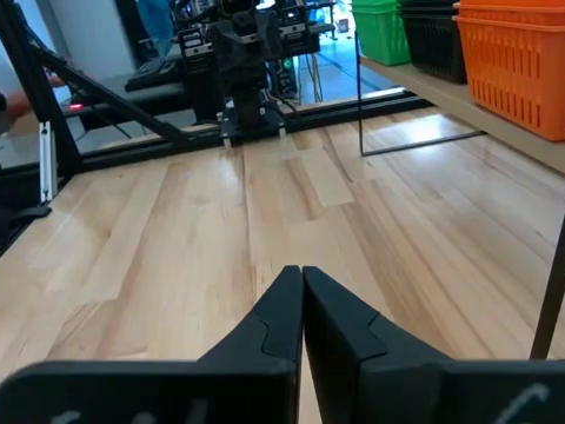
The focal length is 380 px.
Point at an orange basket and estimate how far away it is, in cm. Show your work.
Position in the image: (539, 66)
Endpoints: (551, 27), (553, 141)
Apparent size = sqrt((553 - 551)^2 + (141 - 27)^2) = 114 px
Real size ≈ 5.5 cm
Distance from the camera = focal length * real size / apparent size = 380 * 5.5 / 114 = 18.3 cm
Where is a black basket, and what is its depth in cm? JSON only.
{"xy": [432, 33], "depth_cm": 31.8}
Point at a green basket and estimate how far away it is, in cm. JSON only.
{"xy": [378, 22], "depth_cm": 39.9}
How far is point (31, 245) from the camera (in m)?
0.495
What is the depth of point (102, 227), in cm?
51.0
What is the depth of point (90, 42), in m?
3.358
